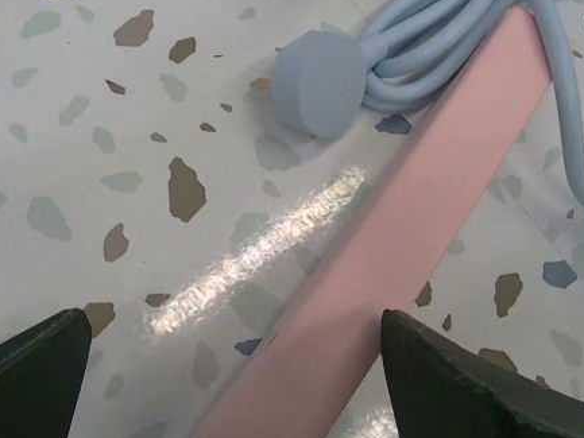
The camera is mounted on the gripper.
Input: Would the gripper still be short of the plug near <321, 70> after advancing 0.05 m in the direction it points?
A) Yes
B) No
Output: A
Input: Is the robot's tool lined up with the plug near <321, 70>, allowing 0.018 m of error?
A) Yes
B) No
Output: B
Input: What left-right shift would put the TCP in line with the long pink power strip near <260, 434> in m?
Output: 0.008 m right
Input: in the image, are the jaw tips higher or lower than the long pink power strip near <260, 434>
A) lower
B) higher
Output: B
